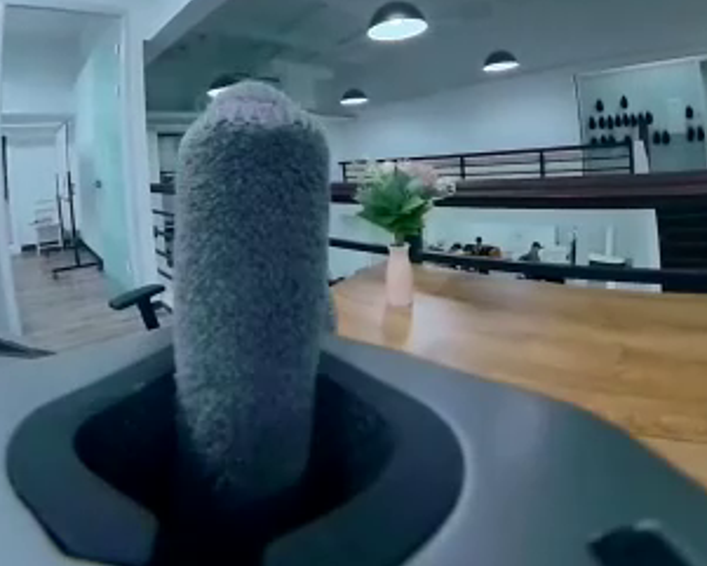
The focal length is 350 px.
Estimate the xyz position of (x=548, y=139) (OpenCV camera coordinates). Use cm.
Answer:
(306.6, -192.3, 502.9)

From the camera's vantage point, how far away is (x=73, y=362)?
0.225 ft

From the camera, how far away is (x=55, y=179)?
3538 mm

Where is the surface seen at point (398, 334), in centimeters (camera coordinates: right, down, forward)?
(8.3, 9.6, 70.5)

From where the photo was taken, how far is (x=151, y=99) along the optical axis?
3.963 metres

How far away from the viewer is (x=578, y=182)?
0.863 m

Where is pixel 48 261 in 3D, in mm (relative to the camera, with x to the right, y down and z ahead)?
(-3745, 30, 3494)

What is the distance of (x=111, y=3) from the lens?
62.58 inches

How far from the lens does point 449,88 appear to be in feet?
17.599

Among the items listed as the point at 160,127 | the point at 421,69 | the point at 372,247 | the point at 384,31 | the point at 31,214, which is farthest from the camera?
the point at 421,69

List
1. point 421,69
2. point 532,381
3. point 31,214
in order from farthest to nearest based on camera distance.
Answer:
point 421,69 > point 31,214 > point 532,381

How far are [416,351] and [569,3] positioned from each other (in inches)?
214.75

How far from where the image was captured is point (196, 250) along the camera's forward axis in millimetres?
65

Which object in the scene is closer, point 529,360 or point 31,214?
point 529,360

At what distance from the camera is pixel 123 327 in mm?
2403

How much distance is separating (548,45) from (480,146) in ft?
6.217

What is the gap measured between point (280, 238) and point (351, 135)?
286.09 inches

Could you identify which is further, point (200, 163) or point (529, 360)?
point (529, 360)

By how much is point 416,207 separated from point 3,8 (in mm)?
2783

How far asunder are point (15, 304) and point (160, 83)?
3735 millimetres

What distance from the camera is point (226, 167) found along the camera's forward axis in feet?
0.208

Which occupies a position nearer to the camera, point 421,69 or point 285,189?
point 285,189

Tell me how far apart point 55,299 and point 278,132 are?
3679mm
